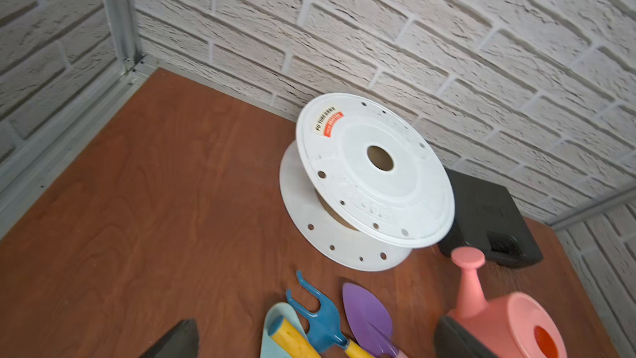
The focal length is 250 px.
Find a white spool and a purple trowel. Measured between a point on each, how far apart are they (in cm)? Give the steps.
White spool: pixel (363, 158), depth ≈ 40.5 cm
Purple trowel: pixel (365, 311), depth ≈ 36.9 cm
Offset across the image ≈ 21.7 cm
Depth offset = 40.5 − 36.9 = 3.6 cm
Total distance = √(offset across the image² + depth offset²) = √(21.7² + 3.6²) = 22.0 cm
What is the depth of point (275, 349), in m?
0.301
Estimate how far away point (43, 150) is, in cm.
35.0
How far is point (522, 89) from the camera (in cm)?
47.2
